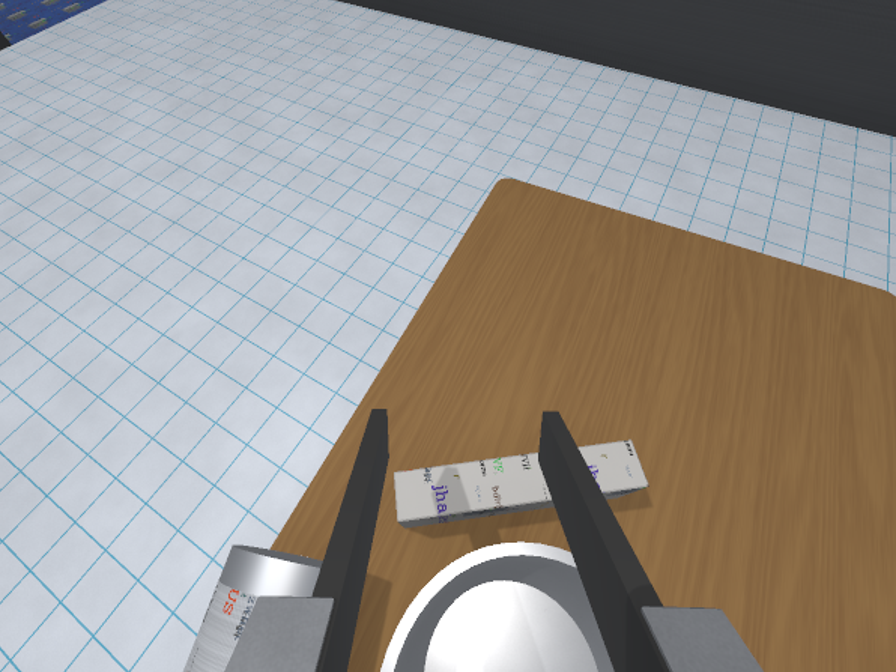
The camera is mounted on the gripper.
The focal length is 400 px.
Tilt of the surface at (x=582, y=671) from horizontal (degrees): 0
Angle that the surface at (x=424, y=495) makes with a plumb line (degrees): 90
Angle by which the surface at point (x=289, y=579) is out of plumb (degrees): 74
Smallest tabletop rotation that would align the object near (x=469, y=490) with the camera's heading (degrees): 80
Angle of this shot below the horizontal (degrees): 61
